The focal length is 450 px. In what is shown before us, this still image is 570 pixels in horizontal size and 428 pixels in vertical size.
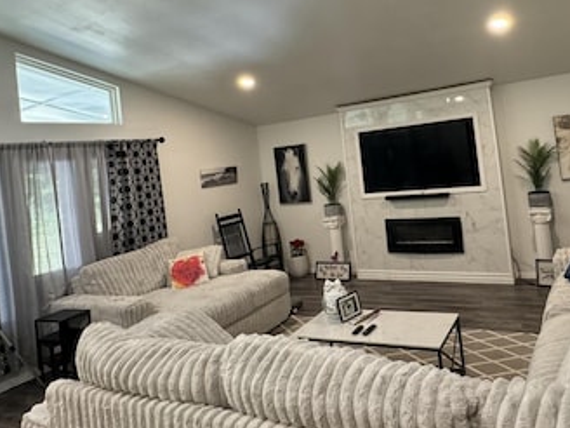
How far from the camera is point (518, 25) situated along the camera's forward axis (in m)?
3.42

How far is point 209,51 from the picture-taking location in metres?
4.27

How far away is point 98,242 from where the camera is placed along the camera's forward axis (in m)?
4.84

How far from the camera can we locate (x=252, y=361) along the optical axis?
63.2 inches

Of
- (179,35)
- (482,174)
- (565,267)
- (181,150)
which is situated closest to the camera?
(565,267)

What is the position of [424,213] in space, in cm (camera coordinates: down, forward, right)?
(-3, 537, 173)

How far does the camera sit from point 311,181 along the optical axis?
641 cm

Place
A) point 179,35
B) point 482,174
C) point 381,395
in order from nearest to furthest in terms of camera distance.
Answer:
1. point 381,395
2. point 179,35
3. point 482,174

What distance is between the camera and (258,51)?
13.8ft

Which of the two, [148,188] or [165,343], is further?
[148,188]

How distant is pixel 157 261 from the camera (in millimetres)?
4797

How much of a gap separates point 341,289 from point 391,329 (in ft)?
1.60

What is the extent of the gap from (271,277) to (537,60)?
341 cm

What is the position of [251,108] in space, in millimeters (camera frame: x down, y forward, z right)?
(-1436, 6010, -411)

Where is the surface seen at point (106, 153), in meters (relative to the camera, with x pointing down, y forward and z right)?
(-0.66, 4.88, -1.75)

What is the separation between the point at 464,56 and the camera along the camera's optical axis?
4096 millimetres

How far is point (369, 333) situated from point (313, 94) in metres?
3.32

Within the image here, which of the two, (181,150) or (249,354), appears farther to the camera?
(181,150)

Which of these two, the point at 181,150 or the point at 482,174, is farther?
the point at 181,150

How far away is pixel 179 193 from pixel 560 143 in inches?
174

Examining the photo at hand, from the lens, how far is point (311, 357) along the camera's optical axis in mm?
1513

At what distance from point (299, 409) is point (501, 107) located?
177 inches

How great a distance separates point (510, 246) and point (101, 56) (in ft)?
15.4
